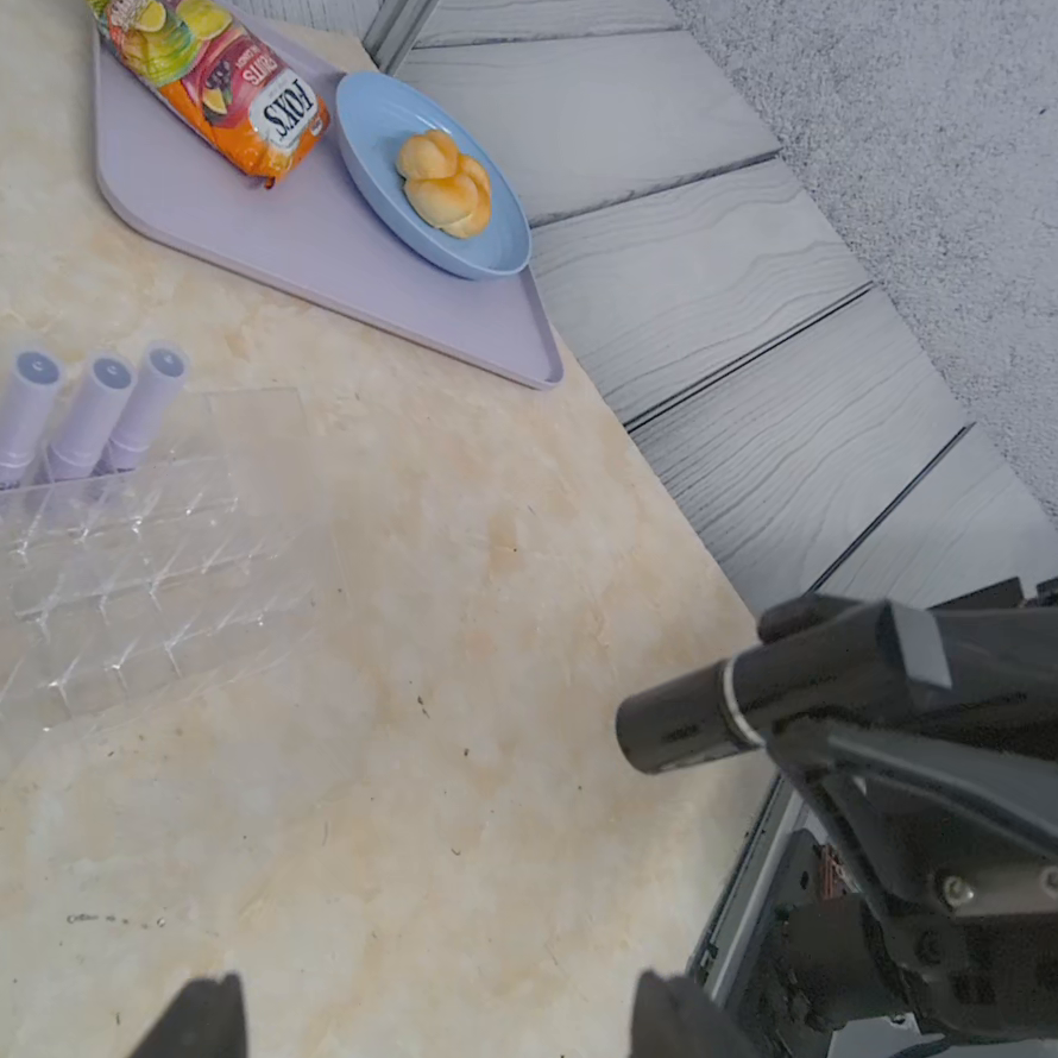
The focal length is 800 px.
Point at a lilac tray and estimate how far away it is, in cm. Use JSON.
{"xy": [298, 238], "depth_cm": 53.1}
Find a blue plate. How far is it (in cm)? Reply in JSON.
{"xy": [385, 113], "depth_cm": 65.9}
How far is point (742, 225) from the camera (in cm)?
69.1
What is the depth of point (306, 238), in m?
0.54
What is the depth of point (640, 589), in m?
0.60
